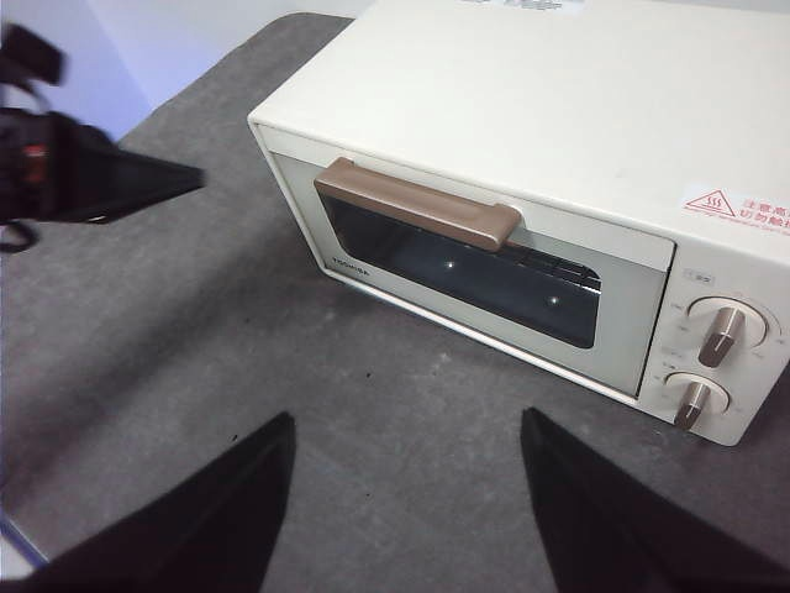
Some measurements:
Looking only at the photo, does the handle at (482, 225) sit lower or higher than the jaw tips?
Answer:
higher
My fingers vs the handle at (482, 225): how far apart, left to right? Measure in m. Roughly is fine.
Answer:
0.04 right
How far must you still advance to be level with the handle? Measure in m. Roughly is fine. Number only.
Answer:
0.19
